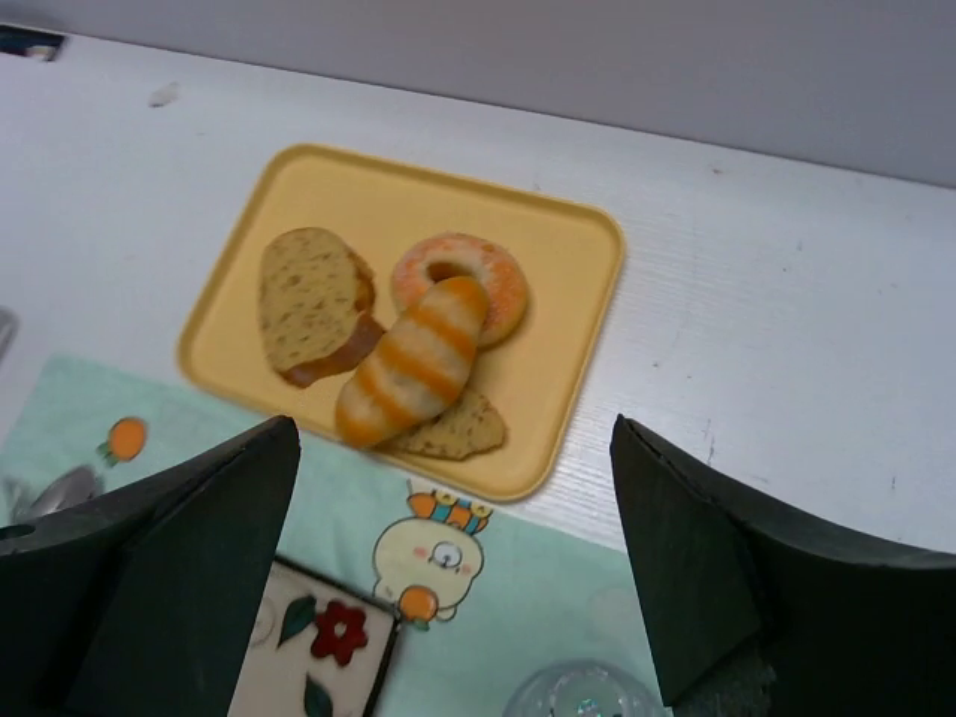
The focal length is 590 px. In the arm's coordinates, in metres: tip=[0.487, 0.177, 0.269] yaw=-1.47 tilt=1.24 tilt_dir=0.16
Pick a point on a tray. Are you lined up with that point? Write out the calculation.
Tray: pixel (383, 205)
Where the gripper would land if lowered straight down: (539, 523)
Offset right in the picture ≈ -0.115 m
Offset up in the picture ≈ 0.246 m
Picture right, in the arm's axes = (cos(yaw), sin(yaw)) = (cos(-1.47), sin(-1.47)) = (0.101, -0.995)
Picture up, in the arm's axes = (-sin(yaw), cos(yaw)) = (0.995, 0.101)
Move = offset right · picture right + offset up · picture up = -0.115 · (0.101, -0.995) + 0.246 · (0.995, 0.101) = (0.233, 0.139) m
Target = tip + move = (0.487, 0.177) + (0.233, 0.139) = (0.720, 0.316) m
Length of the move = √(0.233² + 0.139²) = 0.271 m
Lined up (within 0.02 m)? 0.271 ≥ 0.02, so no
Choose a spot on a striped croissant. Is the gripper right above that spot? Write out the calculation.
Striped croissant: pixel (416, 369)
Where the gripper would land if lowered straight down: (539, 523)
Offset right in the picture ≈ -0.065 m
Offset up in the picture ≈ 0.084 m
Picture right, in the arm's axes = (cos(yaw), sin(yaw)) = (cos(-1.47), sin(-1.47)) = (0.101, -0.995)
Picture up, in the arm's axes = (-sin(yaw), cos(yaw)) = (0.995, 0.101)
Move = offset right · picture right + offset up · picture up = -0.065 · (0.101, -0.995) + 0.084 · (0.995, 0.101) = (0.077, 0.073) m
Target = tip + move = (0.487, 0.177) + (0.077, 0.073) = (0.564, 0.250) m
Length of the move = √(0.077² + 0.073²) = 0.106 m
Lined up (within 0.02 m)? 0.106 ≥ 0.02, so no
